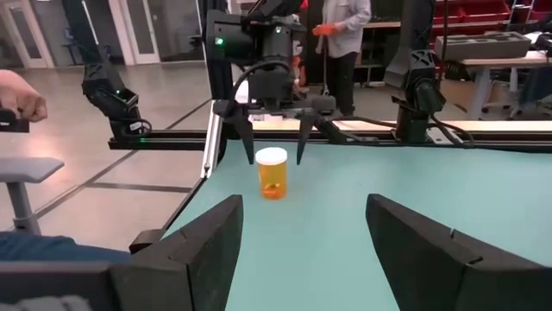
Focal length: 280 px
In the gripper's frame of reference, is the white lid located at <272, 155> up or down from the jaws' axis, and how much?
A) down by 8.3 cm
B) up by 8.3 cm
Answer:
A
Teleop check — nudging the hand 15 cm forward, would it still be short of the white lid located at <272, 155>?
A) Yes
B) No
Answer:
A
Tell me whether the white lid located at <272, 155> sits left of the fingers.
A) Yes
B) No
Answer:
A
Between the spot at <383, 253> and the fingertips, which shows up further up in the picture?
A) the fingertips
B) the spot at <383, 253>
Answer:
A
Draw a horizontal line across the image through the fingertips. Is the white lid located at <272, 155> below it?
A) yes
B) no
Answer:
B
